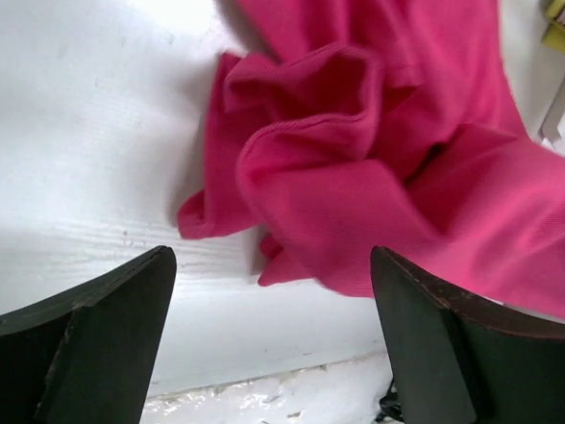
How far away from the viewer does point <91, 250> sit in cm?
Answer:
21.8 cm.
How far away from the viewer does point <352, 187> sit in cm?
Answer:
20.3 cm.
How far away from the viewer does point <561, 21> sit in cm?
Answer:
43.1 cm.
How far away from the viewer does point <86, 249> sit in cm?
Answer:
21.6 cm.
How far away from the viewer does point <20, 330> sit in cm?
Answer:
6.9 cm.
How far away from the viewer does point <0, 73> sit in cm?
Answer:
16.9 cm.
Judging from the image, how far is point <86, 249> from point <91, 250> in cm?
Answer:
0.3 cm.
